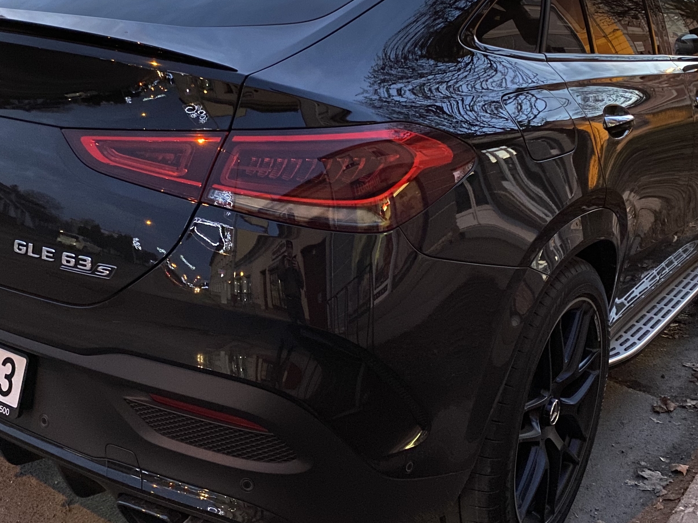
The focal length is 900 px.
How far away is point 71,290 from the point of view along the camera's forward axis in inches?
69.7

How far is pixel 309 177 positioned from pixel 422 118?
0.30 meters

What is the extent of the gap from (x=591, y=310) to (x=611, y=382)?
51.0 inches

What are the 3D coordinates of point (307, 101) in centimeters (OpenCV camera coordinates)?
(-8, -30, 169)

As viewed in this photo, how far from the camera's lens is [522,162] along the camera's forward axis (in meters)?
2.05

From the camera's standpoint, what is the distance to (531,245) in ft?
6.80

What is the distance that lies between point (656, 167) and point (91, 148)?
6.31 feet

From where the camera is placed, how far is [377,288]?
1.71 meters

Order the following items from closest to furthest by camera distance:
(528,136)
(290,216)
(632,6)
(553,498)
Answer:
(290,216) < (528,136) < (553,498) < (632,6)

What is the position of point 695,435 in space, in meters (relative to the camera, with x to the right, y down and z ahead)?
(1.24, 0.62, 3.34)

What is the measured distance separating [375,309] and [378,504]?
1.42 ft

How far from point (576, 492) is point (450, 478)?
85cm

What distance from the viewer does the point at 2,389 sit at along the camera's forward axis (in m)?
1.92

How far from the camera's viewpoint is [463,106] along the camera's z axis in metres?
1.93

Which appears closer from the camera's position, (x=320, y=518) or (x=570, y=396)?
(x=320, y=518)

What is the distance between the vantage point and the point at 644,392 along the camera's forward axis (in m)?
3.66

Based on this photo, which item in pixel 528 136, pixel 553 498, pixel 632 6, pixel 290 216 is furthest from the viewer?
pixel 632 6

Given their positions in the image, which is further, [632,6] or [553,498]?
[632,6]

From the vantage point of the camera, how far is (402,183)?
1721mm

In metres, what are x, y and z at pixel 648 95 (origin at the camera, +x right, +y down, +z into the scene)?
(0.94, -0.53, 2.87)

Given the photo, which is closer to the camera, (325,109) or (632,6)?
(325,109)

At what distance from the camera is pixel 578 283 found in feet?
7.60

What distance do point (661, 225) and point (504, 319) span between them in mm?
1353
